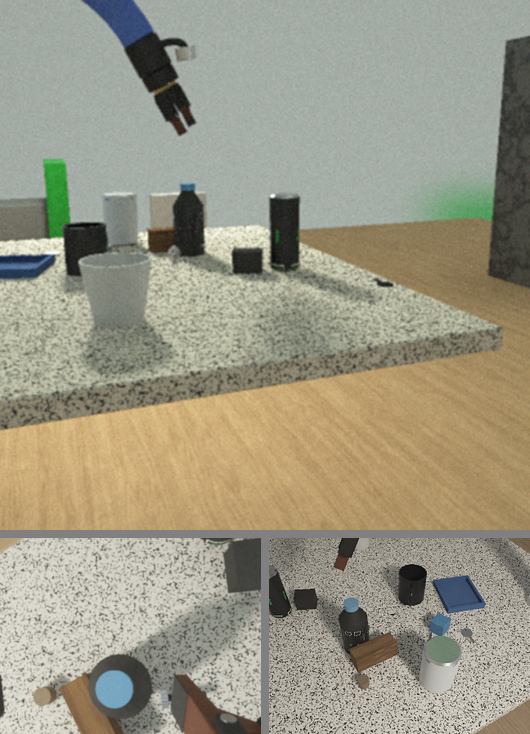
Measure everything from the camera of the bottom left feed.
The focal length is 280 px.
the block located at (94, 724) z-depth (cm) = 31.4
the cylinder located at (44, 696)/the bottle located at (119, 686) closer to camera = bottle
depth reading for pixel (78, 585) (cm) = 38.3
estimated depth of pixel (169, 659) (cm) = 36.3
range to pixel (80, 658) (cm) = 37.0
the bottle located at (119, 686) / the block located at (94, 724) distance (cm) = 11.5
pixel (165, 692) distance from lens (cm) = 33.8
